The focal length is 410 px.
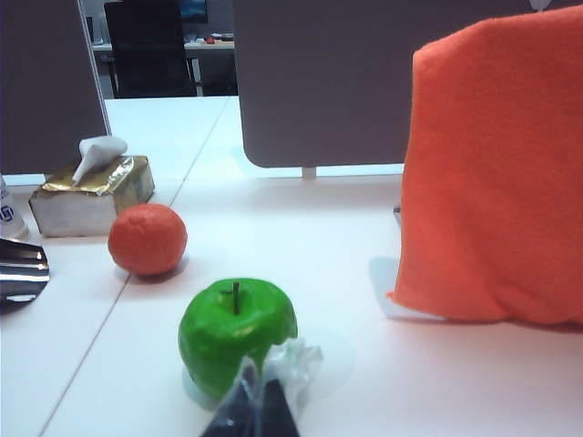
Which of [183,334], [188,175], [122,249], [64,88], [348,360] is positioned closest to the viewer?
[183,334]

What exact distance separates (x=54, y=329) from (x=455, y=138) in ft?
1.182

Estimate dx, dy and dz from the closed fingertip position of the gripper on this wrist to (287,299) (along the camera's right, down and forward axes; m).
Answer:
(0.001, 0.017, 0.189)

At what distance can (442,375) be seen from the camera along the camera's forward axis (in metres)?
0.302

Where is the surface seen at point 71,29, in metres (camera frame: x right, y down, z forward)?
(-0.304, -0.254, 0.554)

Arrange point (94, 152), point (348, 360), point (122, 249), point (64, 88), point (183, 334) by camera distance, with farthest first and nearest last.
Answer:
point (64, 88) → point (94, 152) → point (122, 249) → point (348, 360) → point (183, 334)

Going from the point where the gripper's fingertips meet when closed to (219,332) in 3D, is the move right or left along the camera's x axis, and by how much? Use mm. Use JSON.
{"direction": "left", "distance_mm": 40}

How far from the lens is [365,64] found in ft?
1.915

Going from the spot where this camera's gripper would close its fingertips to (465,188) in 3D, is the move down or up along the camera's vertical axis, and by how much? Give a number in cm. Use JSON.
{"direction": "up", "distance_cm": 6.1}

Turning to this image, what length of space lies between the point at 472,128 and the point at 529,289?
0.136m

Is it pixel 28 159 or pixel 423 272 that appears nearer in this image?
pixel 423 272

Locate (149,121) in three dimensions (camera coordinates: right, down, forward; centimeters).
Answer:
(-37.3, -24.5, 103.6)

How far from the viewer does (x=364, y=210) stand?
55.6cm

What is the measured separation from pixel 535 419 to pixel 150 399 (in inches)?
10.12

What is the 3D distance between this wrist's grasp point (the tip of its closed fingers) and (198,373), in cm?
18.2

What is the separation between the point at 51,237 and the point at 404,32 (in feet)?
1.732

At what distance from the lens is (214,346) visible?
0.250 m

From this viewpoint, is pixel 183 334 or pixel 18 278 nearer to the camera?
pixel 183 334

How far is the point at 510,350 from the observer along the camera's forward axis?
1.057 feet

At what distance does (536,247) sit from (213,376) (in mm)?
250

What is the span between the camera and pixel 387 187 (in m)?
0.627

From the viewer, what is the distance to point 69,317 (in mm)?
370

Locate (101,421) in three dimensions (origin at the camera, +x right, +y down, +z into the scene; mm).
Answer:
(-131, 133, 275)

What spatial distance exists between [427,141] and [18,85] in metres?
0.579

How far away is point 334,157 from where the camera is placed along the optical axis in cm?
64.6

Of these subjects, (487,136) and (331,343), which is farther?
(331,343)

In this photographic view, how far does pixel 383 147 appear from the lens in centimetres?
64.0
